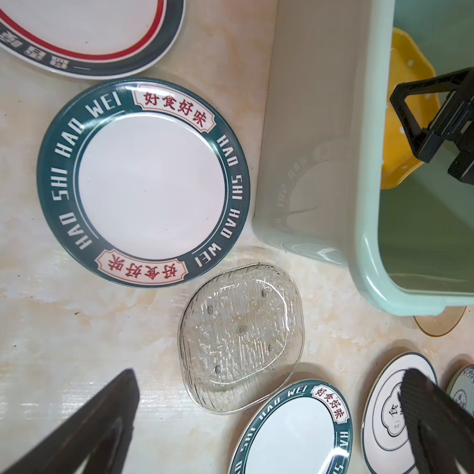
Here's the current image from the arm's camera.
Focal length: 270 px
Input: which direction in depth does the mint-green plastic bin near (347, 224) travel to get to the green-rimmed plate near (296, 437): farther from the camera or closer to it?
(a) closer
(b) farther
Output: b
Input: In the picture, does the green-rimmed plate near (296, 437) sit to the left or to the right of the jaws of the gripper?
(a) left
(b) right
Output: b
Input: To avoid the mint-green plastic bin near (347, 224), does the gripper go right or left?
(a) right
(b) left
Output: b
